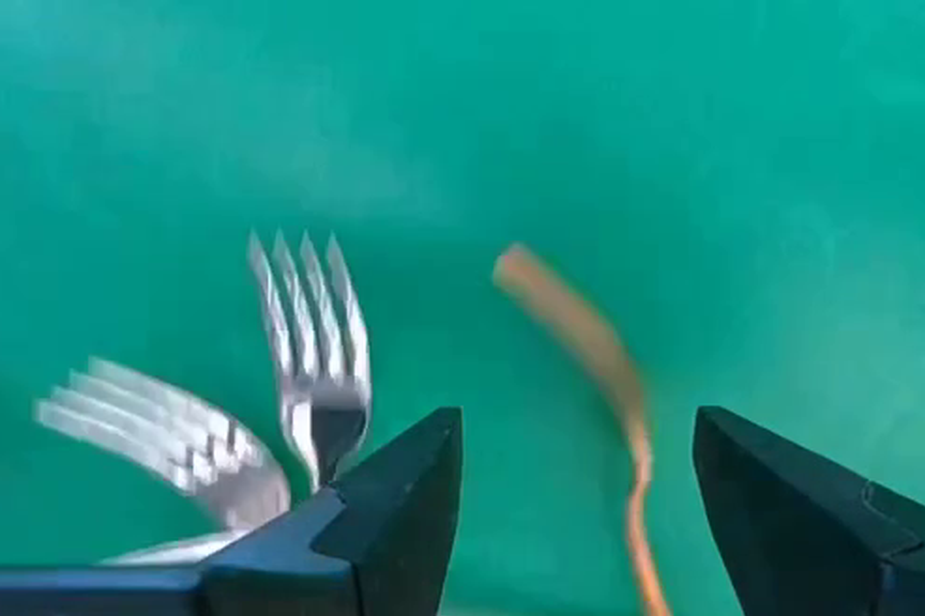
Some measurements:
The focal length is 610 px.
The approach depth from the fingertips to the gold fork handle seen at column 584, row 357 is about 0.03 metres.
